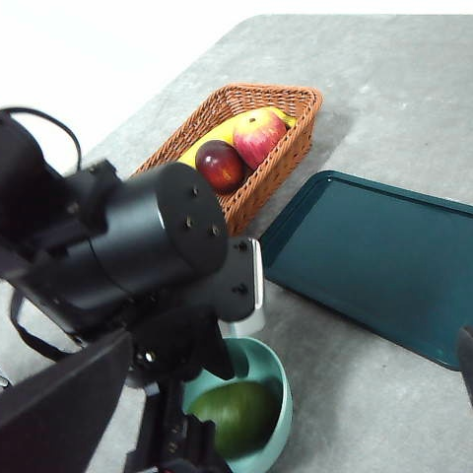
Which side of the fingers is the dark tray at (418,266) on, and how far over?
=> It's 119mm to the right.
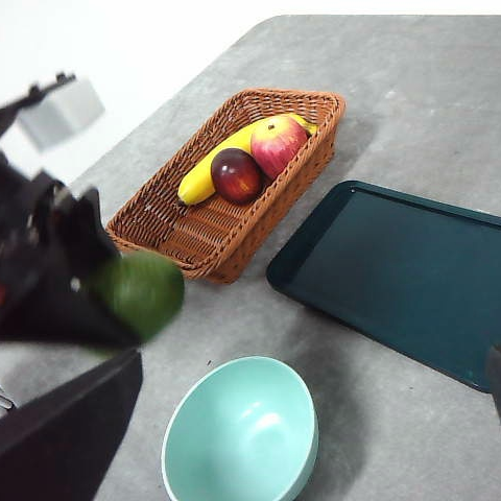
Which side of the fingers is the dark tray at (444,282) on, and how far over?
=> It's 117mm to the right.
